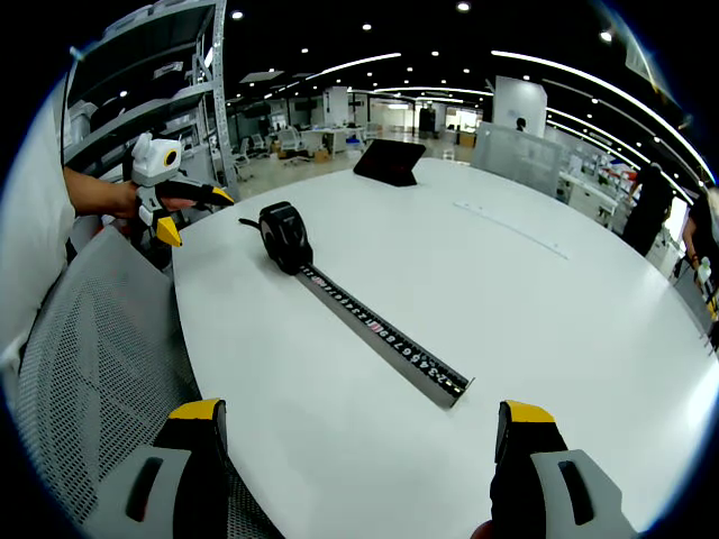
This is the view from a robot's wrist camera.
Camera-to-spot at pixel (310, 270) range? I'd say 29.9 cm.
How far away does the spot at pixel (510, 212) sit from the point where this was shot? Around 44.7 cm.
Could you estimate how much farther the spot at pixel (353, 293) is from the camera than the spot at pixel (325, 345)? 5.0 cm, approximately.
